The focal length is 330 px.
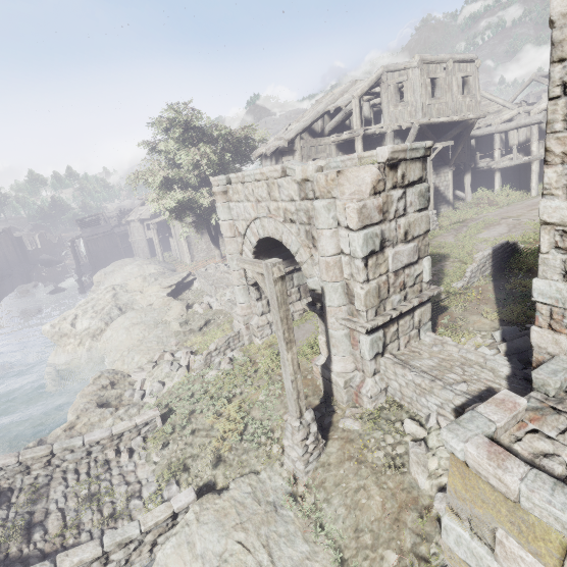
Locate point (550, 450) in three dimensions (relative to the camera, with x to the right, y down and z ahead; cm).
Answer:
(278, 173, 334)

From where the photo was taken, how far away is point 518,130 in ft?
73.1

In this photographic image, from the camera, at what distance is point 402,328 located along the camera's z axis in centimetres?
829

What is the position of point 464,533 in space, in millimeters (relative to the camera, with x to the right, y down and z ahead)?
(2049, 2823, 3669)

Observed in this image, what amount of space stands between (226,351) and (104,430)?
4.63 meters

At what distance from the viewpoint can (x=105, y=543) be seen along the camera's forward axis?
681 centimetres

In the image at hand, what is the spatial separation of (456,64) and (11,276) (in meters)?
87.1

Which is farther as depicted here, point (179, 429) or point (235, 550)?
point (179, 429)

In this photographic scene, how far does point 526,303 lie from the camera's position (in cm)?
989

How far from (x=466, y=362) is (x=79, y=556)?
9.05m

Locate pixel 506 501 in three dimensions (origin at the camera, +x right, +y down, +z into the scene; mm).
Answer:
(2114, 2058, 3058)

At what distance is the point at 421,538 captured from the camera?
5508 mm

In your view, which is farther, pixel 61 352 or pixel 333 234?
pixel 61 352

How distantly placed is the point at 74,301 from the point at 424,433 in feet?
144

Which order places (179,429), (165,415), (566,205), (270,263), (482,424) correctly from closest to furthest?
(482,424) → (566,205) → (270,263) → (179,429) → (165,415)

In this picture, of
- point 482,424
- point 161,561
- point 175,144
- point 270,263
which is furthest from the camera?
point 175,144

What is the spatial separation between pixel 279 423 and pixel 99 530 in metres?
4.71

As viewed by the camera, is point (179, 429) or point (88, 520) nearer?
point (88, 520)

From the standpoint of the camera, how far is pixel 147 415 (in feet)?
34.8

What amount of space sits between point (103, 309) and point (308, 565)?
20891 mm

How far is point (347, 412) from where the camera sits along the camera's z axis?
324 inches

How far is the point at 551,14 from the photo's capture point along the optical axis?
10.9 feet

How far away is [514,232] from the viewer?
47.9 ft
